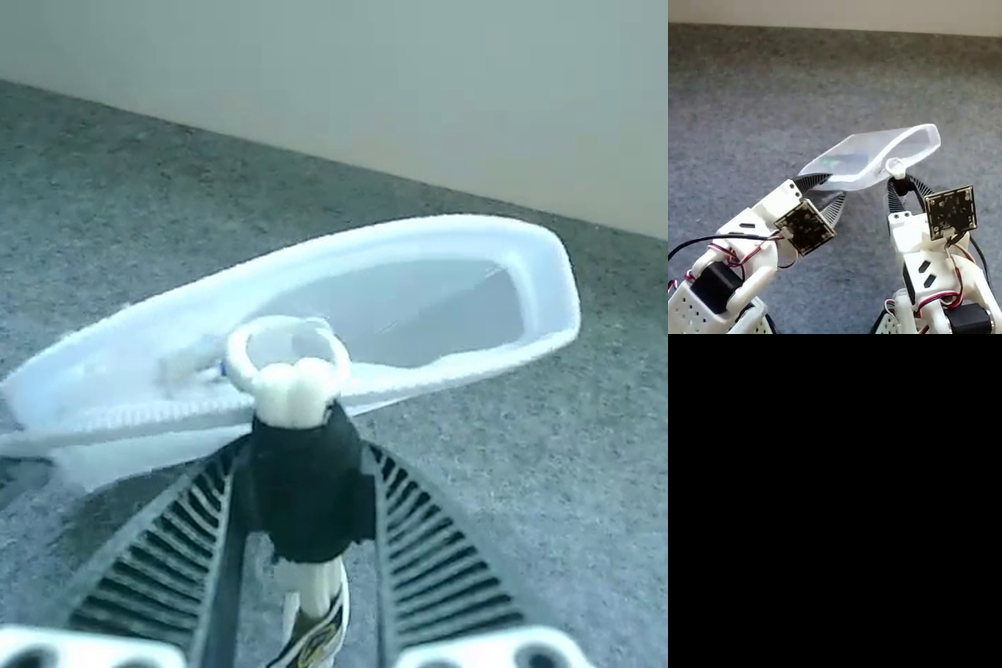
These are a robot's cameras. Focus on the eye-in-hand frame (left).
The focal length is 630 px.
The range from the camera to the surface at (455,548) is 0.091 m.
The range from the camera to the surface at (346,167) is 0.499 m.
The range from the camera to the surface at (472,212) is 0.477 m.
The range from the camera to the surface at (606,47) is 0.427 m.
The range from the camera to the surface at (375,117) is 0.495 m.
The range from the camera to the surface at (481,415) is 0.342 m.
